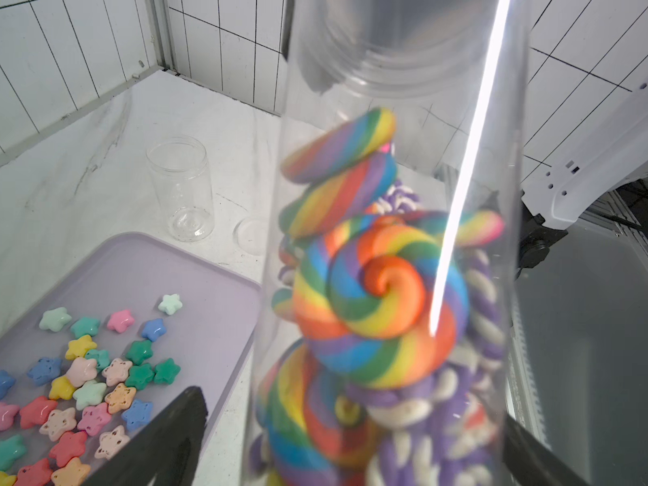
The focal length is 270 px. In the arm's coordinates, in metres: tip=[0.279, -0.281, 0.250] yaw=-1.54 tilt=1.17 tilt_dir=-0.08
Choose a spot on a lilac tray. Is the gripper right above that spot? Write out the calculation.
Lilac tray: at (136, 269)
Where the gripper would land: (272, 455)
Error right in the picture ≈ -0.185 m
Error up in the picture ≈ 0.170 m
Picture right, in the arm's axes = (cos(yaw), sin(yaw)) = (cos(-1.54), sin(-1.54)) = (0.031, -1.000)
Picture up, in the arm's axes = (-sin(yaw), cos(yaw)) = (1.000, 0.031)
Move = error right · picture right + error up · picture up = -0.185 · (0.031, -1.000) + 0.170 · (1.000, 0.031) = (0.164, 0.190) m
Target = tip + move = (0.279, -0.281) + (0.164, 0.190) = (0.443, -0.091) m
Distance to move = √(0.164² + 0.190²) = 0.251 m
Lined up (within 0.02 m)? 0.251 ≥ 0.02, so no
